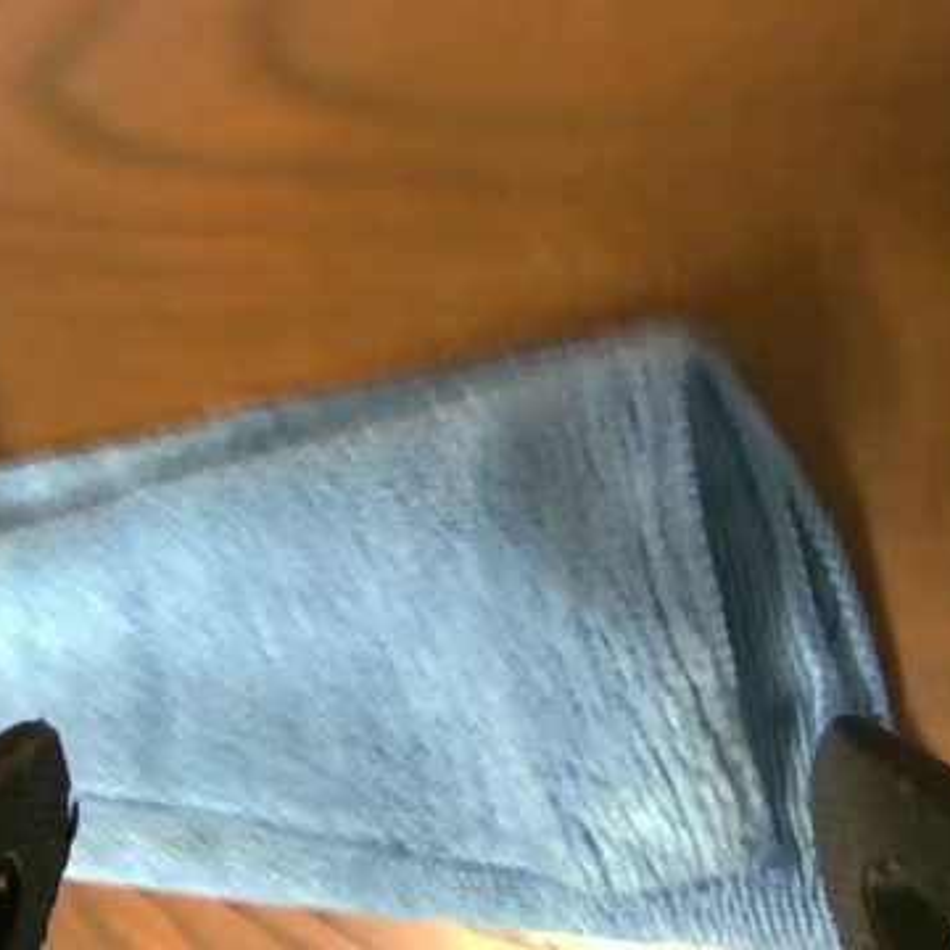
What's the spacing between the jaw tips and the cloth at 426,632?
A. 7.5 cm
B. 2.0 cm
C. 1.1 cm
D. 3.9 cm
A. 7.5 cm

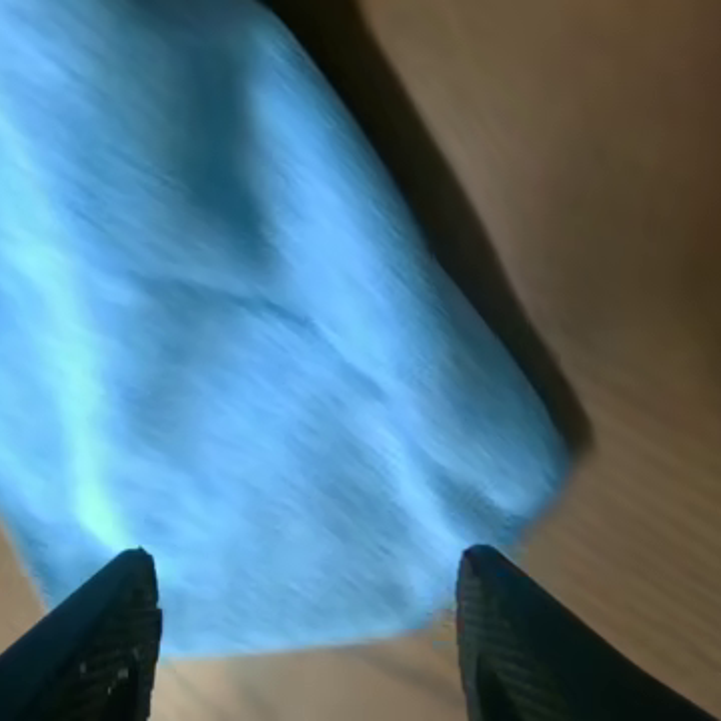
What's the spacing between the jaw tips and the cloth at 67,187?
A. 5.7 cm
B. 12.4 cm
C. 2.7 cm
B. 12.4 cm

